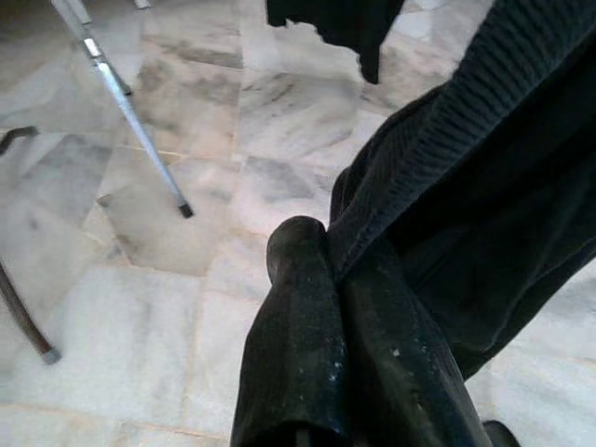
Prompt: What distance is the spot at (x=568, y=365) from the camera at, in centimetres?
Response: Around 73 cm.

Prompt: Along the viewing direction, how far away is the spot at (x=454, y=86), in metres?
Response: Depth: 0.07 m.

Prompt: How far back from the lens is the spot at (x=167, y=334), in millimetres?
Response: Roughly 760 mm.

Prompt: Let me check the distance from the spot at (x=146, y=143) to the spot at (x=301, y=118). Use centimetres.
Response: Around 41 cm, point to point.

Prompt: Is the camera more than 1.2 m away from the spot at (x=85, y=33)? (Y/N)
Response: N

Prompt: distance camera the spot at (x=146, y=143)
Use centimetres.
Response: 79 cm, roughly.

